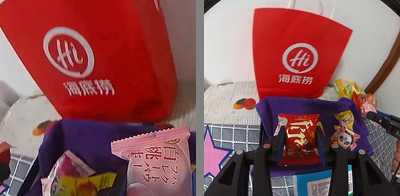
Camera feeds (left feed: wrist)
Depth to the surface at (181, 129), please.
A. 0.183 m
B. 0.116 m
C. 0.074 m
B
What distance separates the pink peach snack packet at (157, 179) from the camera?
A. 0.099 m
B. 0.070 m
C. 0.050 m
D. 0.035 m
A
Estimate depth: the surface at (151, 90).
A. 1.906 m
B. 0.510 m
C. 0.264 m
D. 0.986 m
C
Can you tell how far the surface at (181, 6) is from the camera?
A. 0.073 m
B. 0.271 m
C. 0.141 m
B
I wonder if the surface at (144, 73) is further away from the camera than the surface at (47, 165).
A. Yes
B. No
B
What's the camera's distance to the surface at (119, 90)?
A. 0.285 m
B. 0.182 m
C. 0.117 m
A
